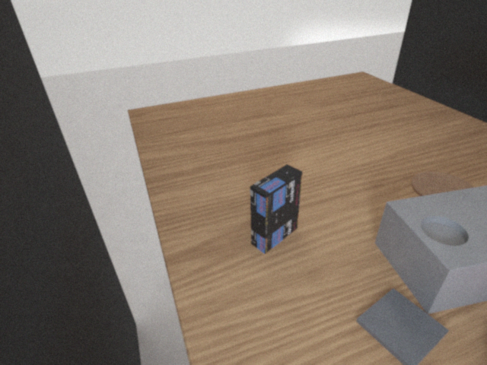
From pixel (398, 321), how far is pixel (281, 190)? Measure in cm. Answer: approx. 18 cm
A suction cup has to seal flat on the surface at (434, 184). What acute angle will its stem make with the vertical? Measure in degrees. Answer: approx. 0 deg
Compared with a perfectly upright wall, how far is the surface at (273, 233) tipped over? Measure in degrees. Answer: approx. 0 deg
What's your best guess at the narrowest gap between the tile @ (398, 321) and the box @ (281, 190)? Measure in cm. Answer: approx. 13 cm
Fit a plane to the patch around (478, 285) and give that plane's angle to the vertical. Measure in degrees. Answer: approx. 0 deg
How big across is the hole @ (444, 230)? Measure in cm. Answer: approx. 5 cm
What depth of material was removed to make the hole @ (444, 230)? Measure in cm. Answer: approx. 1 cm
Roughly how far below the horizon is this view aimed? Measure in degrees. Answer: approx. 35 deg
